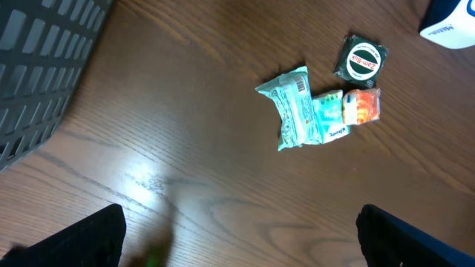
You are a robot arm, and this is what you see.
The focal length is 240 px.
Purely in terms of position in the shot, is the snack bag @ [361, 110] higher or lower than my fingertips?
higher

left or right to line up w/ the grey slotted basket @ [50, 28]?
left

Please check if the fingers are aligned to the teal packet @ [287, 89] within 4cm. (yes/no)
no

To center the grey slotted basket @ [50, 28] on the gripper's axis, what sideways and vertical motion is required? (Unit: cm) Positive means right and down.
(-15.8, -6.4)

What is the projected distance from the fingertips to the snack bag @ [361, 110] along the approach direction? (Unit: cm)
26.8

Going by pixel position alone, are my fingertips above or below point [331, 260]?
above

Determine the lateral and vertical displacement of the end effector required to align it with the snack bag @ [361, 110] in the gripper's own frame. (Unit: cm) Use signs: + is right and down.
(+18.4, +5.5)

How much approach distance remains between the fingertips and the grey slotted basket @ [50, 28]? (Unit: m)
0.147

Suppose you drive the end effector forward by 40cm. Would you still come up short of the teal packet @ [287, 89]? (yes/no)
no

